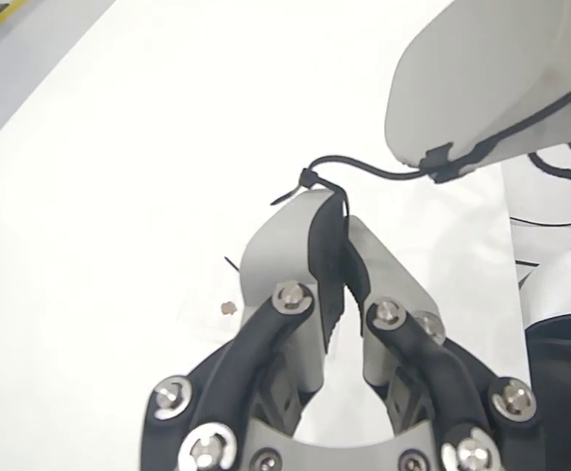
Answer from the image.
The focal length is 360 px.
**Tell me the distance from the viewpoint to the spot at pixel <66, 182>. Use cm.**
approx. 40.8 centimeters

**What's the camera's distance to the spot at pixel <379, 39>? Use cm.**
approx. 47.3 centimeters

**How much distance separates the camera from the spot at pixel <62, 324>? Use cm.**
approx. 32.7 centimeters

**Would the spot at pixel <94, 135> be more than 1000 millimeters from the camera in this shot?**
no

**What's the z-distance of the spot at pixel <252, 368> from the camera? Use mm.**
approx. 81 millimeters

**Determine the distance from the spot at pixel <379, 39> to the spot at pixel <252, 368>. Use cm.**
approx. 51.8 centimeters

